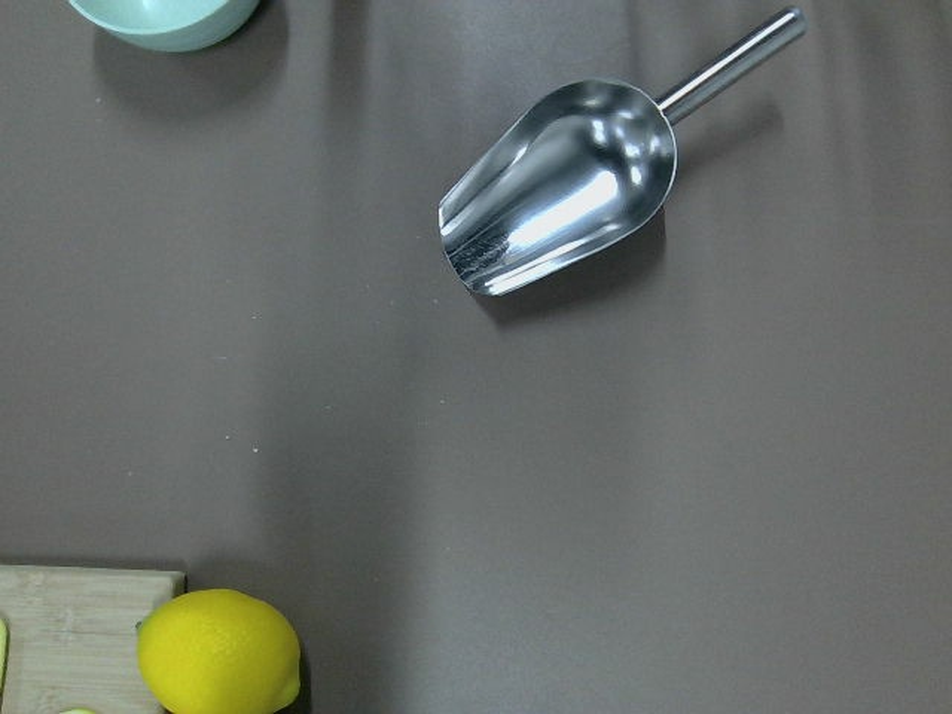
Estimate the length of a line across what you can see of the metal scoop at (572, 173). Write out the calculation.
True size ≈ 20.3 cm
Endpoints: (444, 248), (753, 68)
Size in the image = √((753 − 444)² + (248 − 68)²) = 358 px
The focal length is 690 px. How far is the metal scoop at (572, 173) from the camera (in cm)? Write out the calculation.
Depth = focal length × true size ÷ size in the image = 690 × 20.3 ÷ 358 = 39.1 cm
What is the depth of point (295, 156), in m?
0.45
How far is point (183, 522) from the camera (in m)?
0.42
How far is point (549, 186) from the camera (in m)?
0.40
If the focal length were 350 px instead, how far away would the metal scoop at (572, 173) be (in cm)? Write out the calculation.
Depth = focal length × true size ÷ size in the image = 350 × 20.3 ÷ 358 = 19.8 cm
